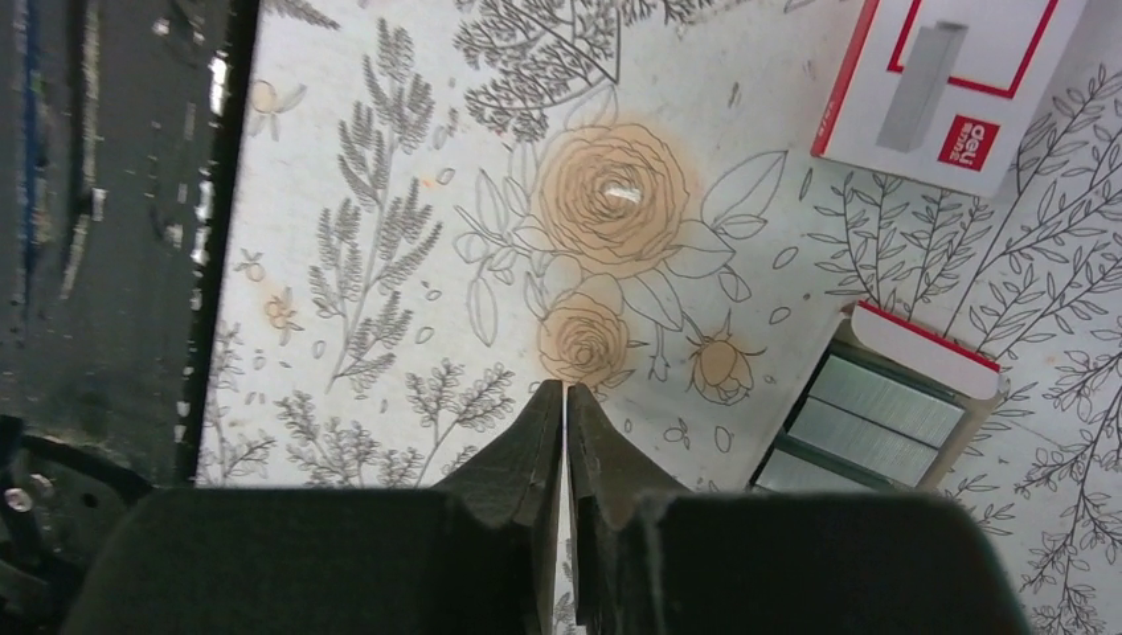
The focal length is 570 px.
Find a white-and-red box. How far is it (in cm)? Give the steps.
Location: (929, 125)
Opposite edges: (851, 43), (1035, 108)
Span in the image = sqrt((1035 - 851)**2 + (108 - 43)**2) = 195 px
Physical span ~ 4.0 cm
Depth = focal length * physical span / span in the image = 570 * 4.0 / 195 = 11.7 cm
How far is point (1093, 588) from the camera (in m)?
0.158
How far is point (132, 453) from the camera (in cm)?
20.5
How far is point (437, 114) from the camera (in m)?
0.154
